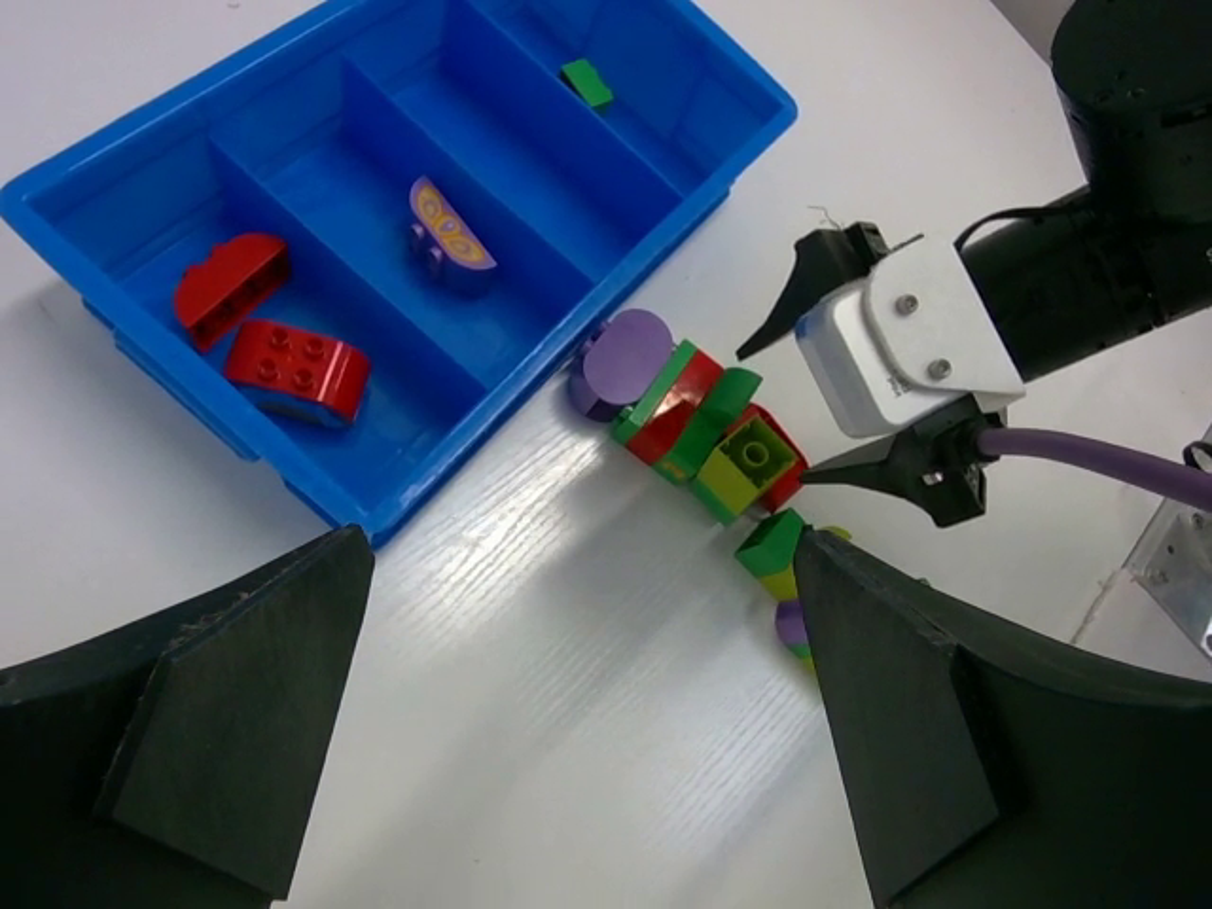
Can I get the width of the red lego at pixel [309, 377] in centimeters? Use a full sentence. For the red lego at pixel [309, 377], the width is 4.0cm.
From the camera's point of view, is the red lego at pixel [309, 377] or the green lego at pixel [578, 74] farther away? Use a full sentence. Comparing how far the green lego at pixel [578, 74] and the red lego at pixel [309, 377] are from the camera, the farther is the green lego.
